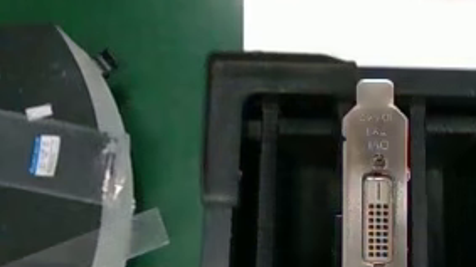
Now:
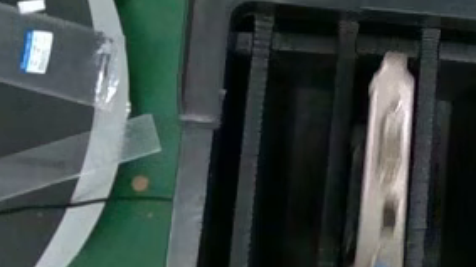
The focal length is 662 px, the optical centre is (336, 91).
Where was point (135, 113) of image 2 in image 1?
[140, 209]
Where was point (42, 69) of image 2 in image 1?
[51, 172]
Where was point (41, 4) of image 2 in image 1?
[48, 109]
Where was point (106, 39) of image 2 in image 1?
[111, 139]
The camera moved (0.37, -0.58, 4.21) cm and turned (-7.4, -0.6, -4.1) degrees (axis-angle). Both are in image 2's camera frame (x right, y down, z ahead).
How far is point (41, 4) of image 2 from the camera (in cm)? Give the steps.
Match in image 1: (48, 109)
Lens distortion: small
Corrected for the turn = (48, 109) rotated by (7.4, 0.6, 4.1) degrees = (57, 3)
Parallax in x = 57 − 41 = 16 px
Pixels from centre = 57 − 336 = -279 px
Depth = (focal length × move right − pixels from centre × move ahead) / parallax = (662 × 0.37 − (-279) × 4.21) / 16 = (244.94 − (-1174.59)) / 16 = 1419.53 / 16 = 88.7 cm
